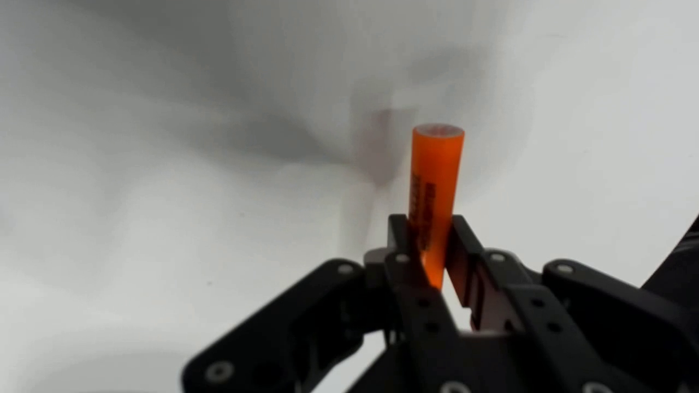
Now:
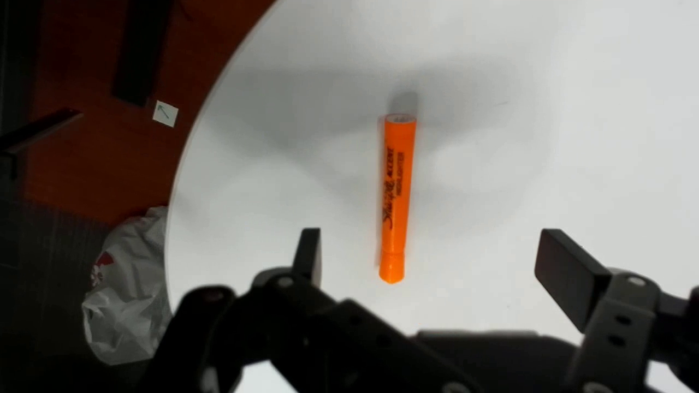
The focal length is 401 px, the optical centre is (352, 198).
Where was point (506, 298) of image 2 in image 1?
[205, 273]
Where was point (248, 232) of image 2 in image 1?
out of view
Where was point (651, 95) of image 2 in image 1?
out of view
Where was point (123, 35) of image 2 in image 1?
out of view
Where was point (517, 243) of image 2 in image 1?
[201, 196]
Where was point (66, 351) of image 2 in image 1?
out of view
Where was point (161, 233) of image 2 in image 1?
out of view
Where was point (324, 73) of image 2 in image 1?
out of view
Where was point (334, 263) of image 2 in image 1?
out of view
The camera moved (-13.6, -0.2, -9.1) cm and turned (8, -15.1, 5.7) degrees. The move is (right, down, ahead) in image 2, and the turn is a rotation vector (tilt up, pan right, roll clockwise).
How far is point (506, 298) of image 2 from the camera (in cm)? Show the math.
In image 1: (205, 273)
Lens distortion: small
Corrected for the turn = (205, 273) rotated by (-8, 15.1, -5.7) degrees = (324, 336)
Parallax in x = 324 - 506 = -182 px
Pixels from centre = 324 - 352 = -28 px
Depth = (focal length · move right - pixels from centre · move ahead) / parallax = (401 · (-13.6) - (-28) · (-9.1)) / (-182) = (-5453.6 - 254.8) / (-182) = -5708.4 / (-182) = 31.4 cm
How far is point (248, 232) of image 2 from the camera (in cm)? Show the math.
In image 1: out of view, so can't triangulate
Depth ≈ 27.4 cm
